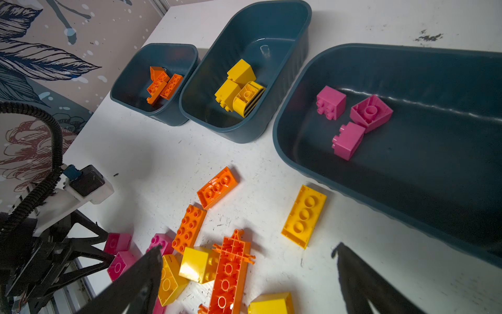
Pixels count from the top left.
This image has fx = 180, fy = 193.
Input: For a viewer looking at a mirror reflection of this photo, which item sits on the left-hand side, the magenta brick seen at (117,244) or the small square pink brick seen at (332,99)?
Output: the small square pink brick
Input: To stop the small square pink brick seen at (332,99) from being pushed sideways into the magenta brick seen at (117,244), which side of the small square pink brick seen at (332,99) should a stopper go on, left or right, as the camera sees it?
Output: left
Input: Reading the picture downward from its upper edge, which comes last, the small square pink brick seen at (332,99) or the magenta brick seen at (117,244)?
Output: the magenta brick
